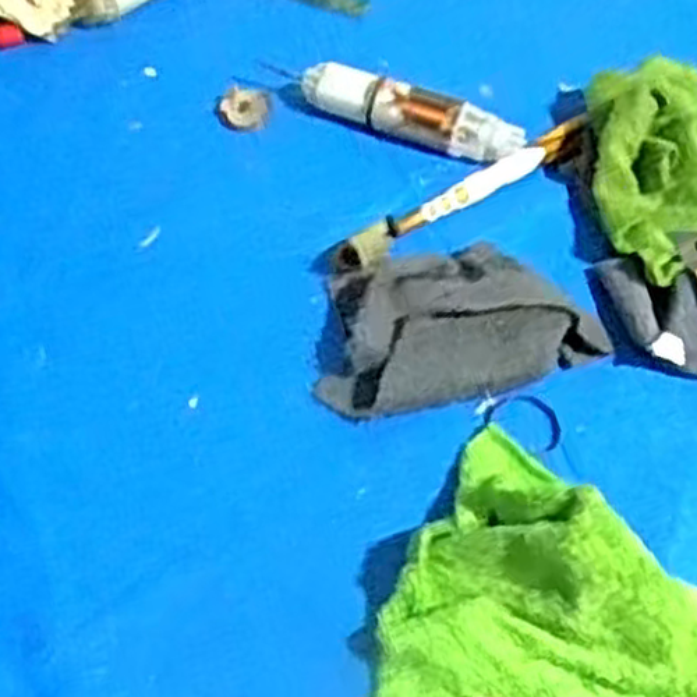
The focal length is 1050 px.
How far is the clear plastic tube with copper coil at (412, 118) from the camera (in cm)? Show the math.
Opposite edges: (301, 76), (522, 148)
Real span: about 11.3 cm
Span in pixels = sqrt((522 - 301)^2 + (148 - 76)^2) = 232 px
Distance from the camera = focal length * real span / span in pixels = 1050 * 11.3 / 232 = 51.1 cm
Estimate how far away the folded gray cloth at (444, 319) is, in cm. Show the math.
Opposite edges: (312, 392), (608, 334)
Real span: about 12.4 cm
Span in pixels = sqrt((608 - 312)^2 + (392 - 334)^2) = 302 px
Distance from the camera = focal length * real span / span in pixels = 1050 * 12.4 / 302 = 43.1 cm
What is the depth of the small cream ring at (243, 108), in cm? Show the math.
Opposite edges: (215, 107), (271, 107)
Real span: about 2.8 cm
Span in pixels = 271 - 215 = 56 px
Distance from the camera = focal length * real span / span in pixels = 1050 * 2.8 / 56 = 52.5 cm
